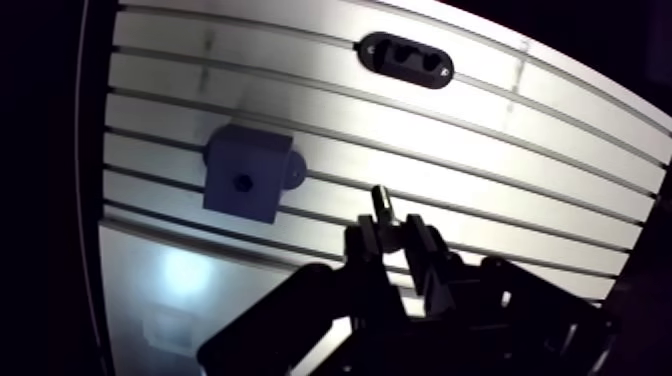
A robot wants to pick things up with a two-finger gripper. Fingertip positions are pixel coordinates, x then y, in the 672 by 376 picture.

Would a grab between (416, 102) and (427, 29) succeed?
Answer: Yes

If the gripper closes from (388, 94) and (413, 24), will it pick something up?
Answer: Yes

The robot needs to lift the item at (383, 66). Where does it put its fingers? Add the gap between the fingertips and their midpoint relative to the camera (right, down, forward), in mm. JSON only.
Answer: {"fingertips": [[398, 91], [414, 31]], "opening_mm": 68, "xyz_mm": [90, -138, 383]}

